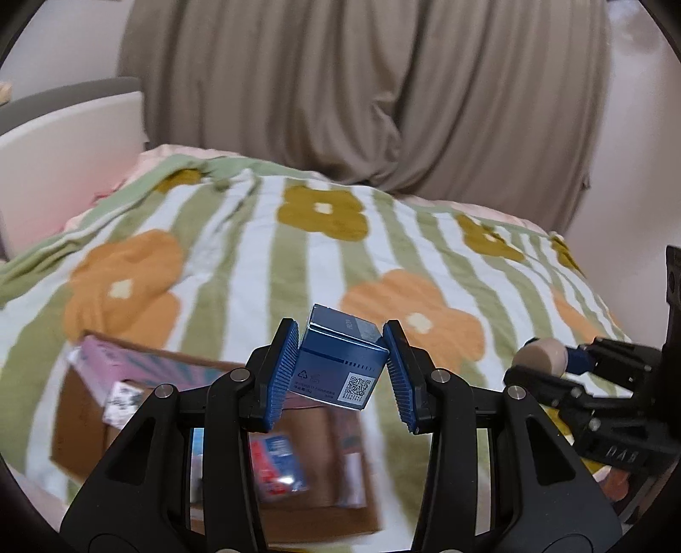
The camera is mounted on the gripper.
- From where the camera stands, is the small blue carton seen at (338, 365) or the surface at (388, 400) closer? Reply in plain English.
- The small blue carton seen at (338, 365), by the look of it.
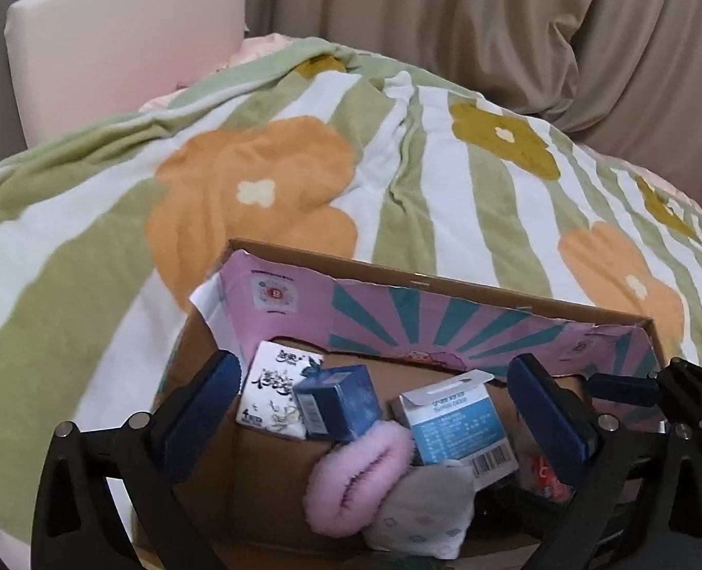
- From where the camera stands, is the small dark blue box seen at (336, 402) or the white floral packet seen at (272, 395) closer? Reply in plain English.
- The small dark blue box, by the look of it.
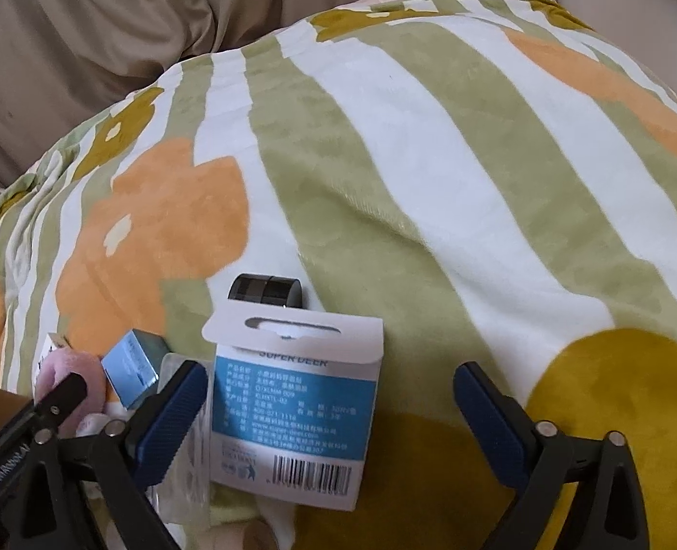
- From where the camera stands, is the surface at (499, 349) or the surface at (484, 492) closer? Tell me briefly.
- The surface at (484, 492), by the look of it.
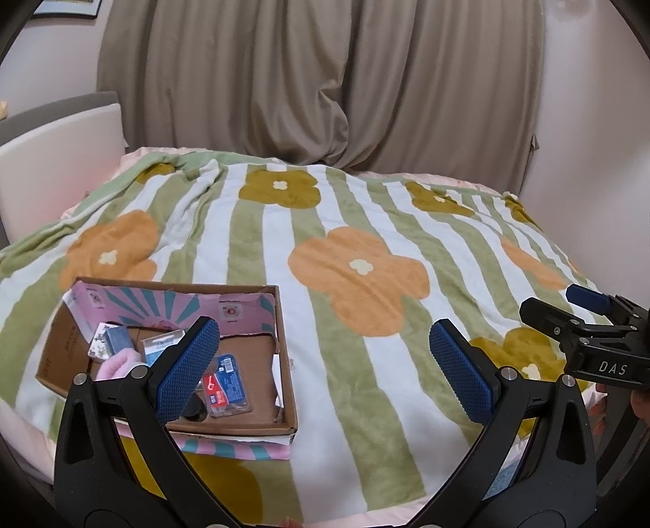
- From where the camera stands, is the surface at (295, 418) or the flat blue-and-red blister pack seen at (226, 384) closer? Tell me briefly.
- The surface at (295, 418), by the look of it.
